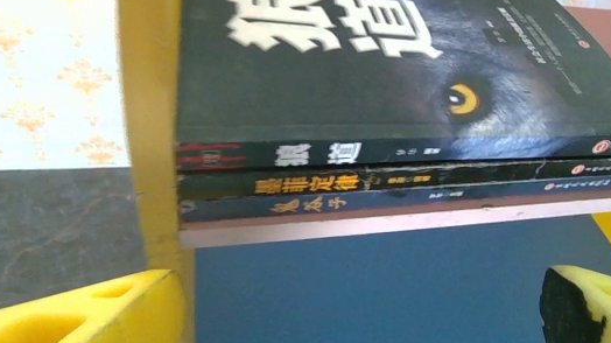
From the camera's view, to reach the dark-covered book near (211,184), which way must the black wolf-cover book near (330,53) travel horizontally?
left
Which direction on screen, down or up, brings the dark-covered book near (211,184) to the black wolf-cover book near (330,53)?
up
